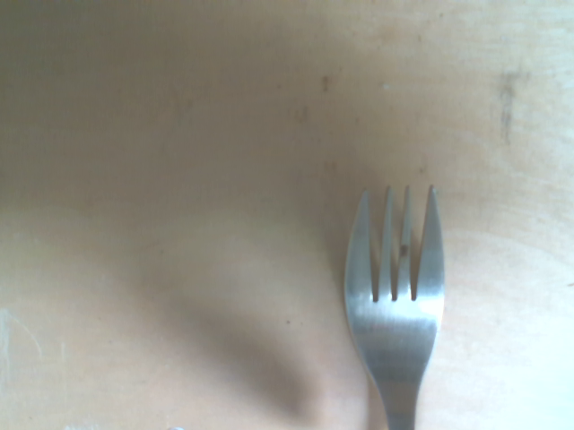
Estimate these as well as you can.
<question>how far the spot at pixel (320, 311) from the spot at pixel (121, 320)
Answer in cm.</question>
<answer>Approximately 6.0cm</answer>
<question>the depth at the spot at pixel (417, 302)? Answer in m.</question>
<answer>Approximately 0.156m</answer>
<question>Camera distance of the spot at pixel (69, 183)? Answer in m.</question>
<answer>Approximately 0.162m</answer>
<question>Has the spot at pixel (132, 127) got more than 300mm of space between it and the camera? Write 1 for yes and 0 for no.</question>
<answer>0</answer>
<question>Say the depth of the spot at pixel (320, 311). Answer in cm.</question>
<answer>Approximately 16.1cm</answer>
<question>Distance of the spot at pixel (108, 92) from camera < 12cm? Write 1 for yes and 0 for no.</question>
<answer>0</answer>
